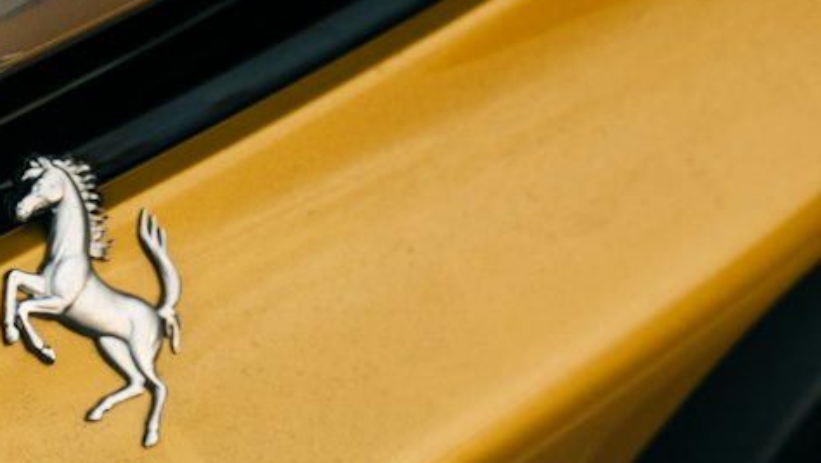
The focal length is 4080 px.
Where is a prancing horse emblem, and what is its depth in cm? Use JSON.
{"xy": [89, 290], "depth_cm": 105.6}
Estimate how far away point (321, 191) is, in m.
1.103
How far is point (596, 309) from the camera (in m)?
1.114
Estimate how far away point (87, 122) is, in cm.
109.9
